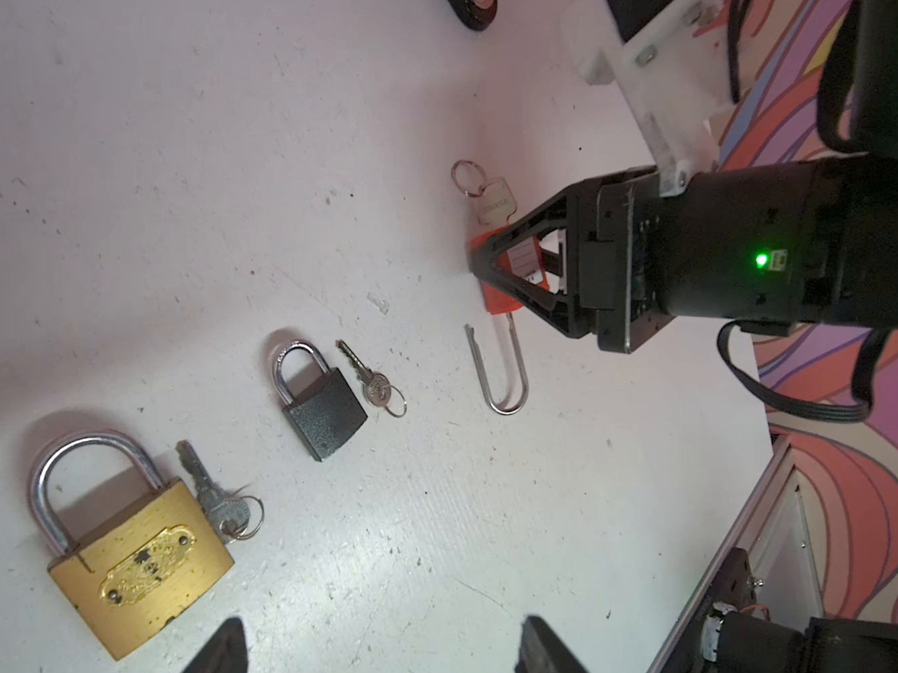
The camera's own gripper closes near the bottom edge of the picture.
1. Is the closest approach of the TCP's axis to the small black padlock near column 327, row 415 within 40 millimetres? (yes/no)
yes
2. my fingertips and the key near column 376, row 390: how far apart (millimetres)?
The key near column 376, row 390 is located 149 millimetres from the end effector's fingertips.
3. Checking alignment with the brass padlock near column 139, row 569: does the arm go left or right?
To grasp the brass padlock near column 139, row 569, the jaws have to slide left.
4. how much sideways and how much vertical for the gripper to target the steel shackle near column 86, row 437
Report lengths in millimetres.
In the plane at right angles to the fingers, the tool must move to align with the steel shackle near column 86, row 437 by 102 millimetres to the left and 4 millimetres up.
5. How much more must the gripper move forward for its fingers to be level with the steel shackle near column 86, row 437 (millimetres)?
The fingertips would draw even with the steel shackle near column 86, row 437 after a forward move of 73 millimetres.
6. Along the viewing direction, how far away is the small black padlock near column 327, row 415 (millimetres)?
The estimated depth of the small black padlock near column 327, row 415 from the camera is 206 millimetres.
7. How far in front of the end effector tip, along its axis, is the brass padlock near column 139, row 569 (millimetres)?
The axial distance from the jaws to the brass padlock near column 139, row 569 is 55 millimetres.
